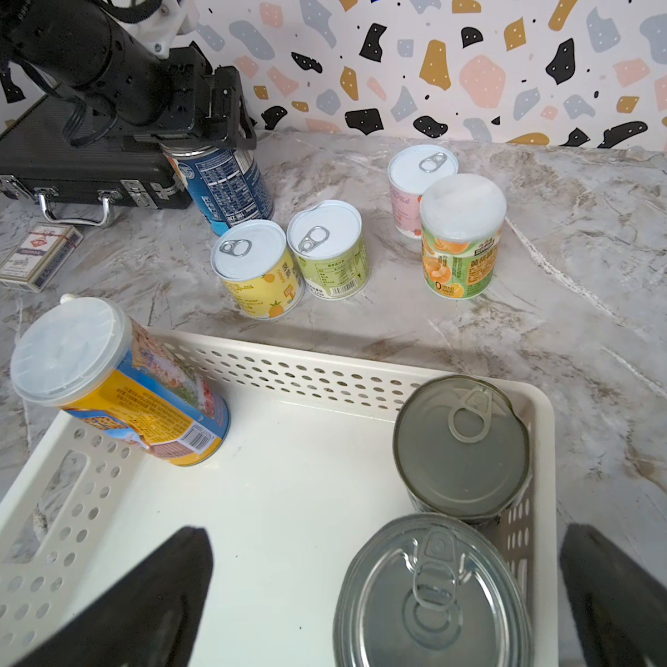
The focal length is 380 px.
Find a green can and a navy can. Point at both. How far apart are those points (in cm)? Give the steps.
Green can: at (324, 234), depth ≈ 36.6 cm
Navy can: at (220, 172), depth ≈ 39.2 cm
Offset across the image ≈ 13.1 cm
Depth offset = 39.2 − 36.6 = 2.6 cm
Distance = √(offset across the image² + depth offset²) = √(13.1² + 2.6²) = 13.4 cm
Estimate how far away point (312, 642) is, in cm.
25.4
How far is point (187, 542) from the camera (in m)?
0.087
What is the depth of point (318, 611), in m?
0.262
